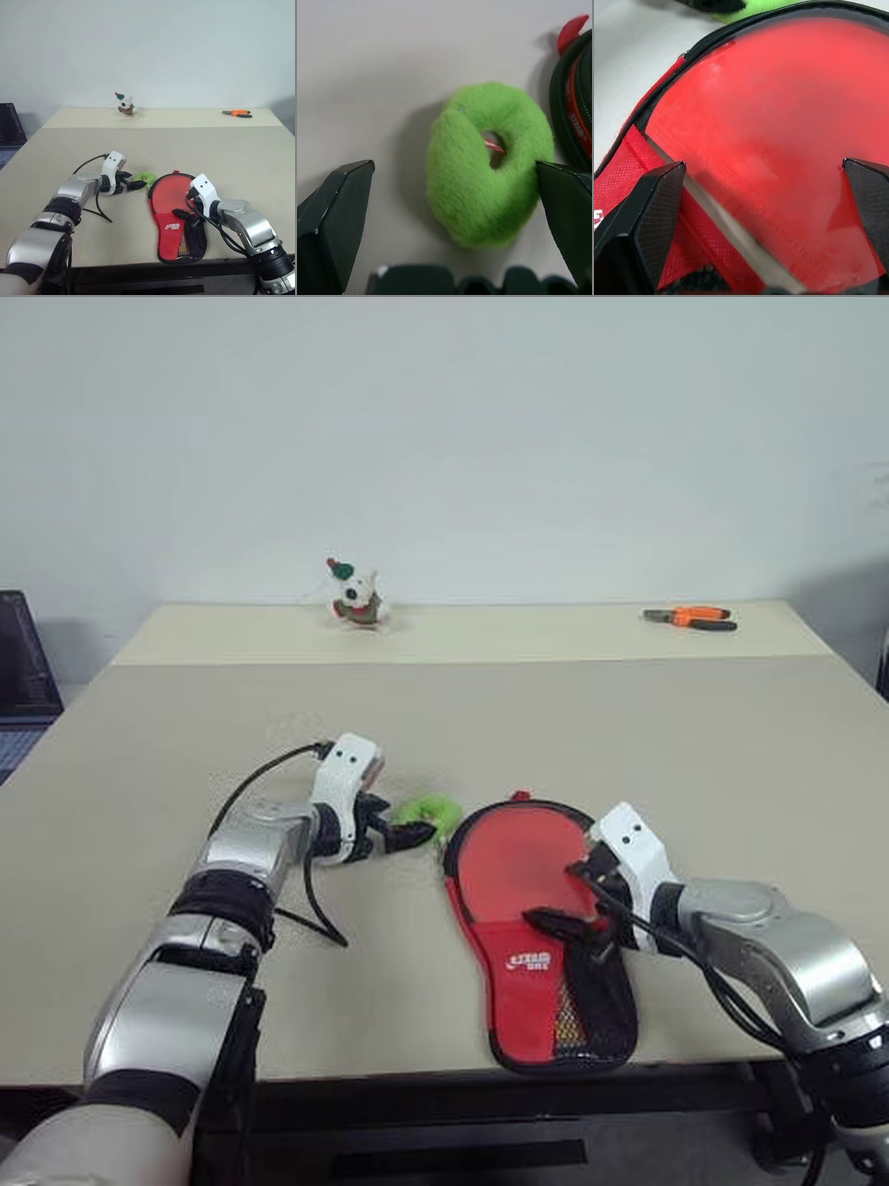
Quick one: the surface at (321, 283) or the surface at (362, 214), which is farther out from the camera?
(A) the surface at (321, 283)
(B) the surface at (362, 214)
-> B
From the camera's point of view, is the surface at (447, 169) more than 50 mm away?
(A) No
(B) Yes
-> B
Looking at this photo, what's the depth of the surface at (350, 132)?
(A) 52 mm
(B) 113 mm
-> B
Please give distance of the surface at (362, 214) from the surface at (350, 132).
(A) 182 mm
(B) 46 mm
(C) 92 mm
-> B
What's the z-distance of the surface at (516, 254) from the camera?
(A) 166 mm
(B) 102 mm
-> B
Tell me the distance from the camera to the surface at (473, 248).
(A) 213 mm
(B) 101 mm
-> B
